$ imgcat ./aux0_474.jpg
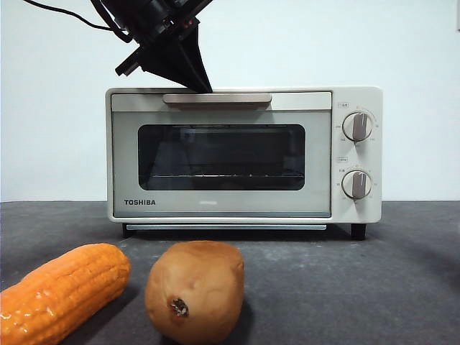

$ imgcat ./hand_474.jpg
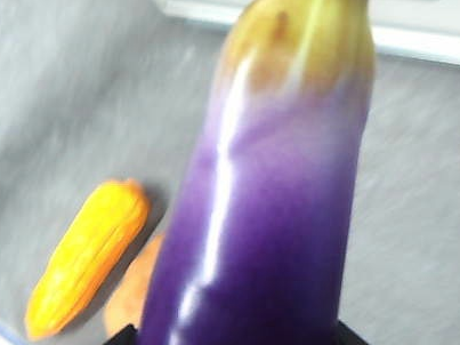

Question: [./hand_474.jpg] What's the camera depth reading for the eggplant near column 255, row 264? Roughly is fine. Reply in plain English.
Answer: Its depth is about 93 millimetres.

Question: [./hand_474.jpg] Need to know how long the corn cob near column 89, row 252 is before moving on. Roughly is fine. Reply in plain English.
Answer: About 143 millimetres, I think.

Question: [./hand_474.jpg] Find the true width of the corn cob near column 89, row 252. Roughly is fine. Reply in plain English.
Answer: Probably around 44 millimetres.

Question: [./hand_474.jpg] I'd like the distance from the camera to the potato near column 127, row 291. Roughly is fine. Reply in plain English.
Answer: Maybe 342 millimetres.

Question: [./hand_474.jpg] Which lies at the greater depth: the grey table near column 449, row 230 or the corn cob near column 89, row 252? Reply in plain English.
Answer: The corn cob is further away.

